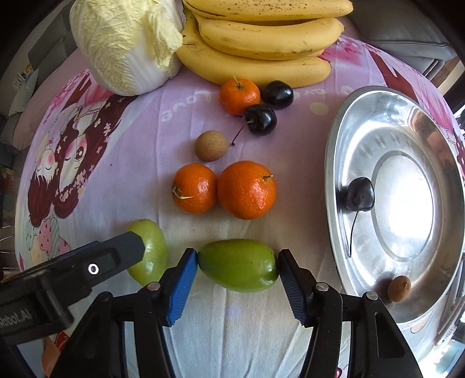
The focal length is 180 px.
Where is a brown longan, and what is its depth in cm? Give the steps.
Position in the image: (211, 145)
Edge pixels: (196, 155), (225, 137)
Apparent span = √((225 - 196)² + (155 - 137)²) = 34 px
Actual span ≈ 2.6 cm
Distance from the camera = focal length · actual span / apparent span = 180 · 2.6 / 34 = 13.8 cm
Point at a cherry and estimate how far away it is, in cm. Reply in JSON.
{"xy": [359, 195], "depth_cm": 10.9}
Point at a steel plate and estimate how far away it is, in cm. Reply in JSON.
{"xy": [349, 122], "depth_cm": 11.3}
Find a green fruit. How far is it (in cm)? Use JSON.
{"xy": [238, 265], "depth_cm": 10.1}
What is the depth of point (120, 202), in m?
0.15
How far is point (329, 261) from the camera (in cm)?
12.0
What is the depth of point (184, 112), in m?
0.15
